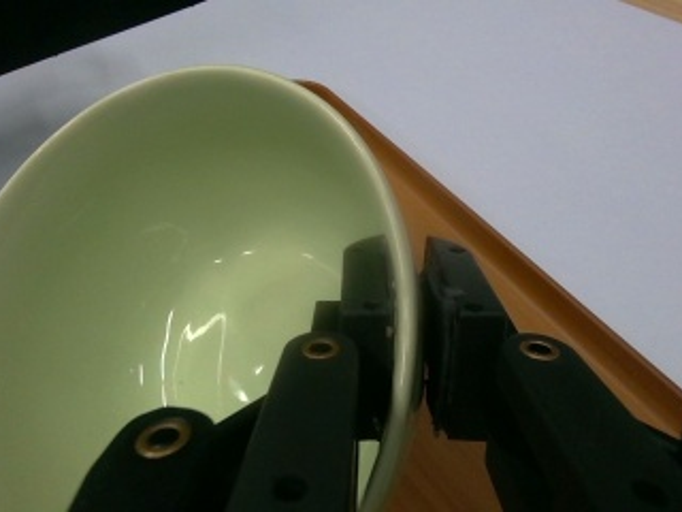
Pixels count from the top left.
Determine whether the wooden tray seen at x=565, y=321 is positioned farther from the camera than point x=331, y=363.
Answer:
yes
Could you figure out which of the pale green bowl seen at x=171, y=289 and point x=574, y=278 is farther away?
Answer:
Point x=574, y=278 is the farther one.
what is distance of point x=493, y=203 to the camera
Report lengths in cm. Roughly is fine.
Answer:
Depth: 23 centimeters.
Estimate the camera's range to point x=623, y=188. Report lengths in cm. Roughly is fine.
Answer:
Point x=623, y=188 sits about 23 centimeters away.
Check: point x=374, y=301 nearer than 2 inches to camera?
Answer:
no
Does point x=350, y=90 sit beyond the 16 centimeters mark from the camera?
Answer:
yes
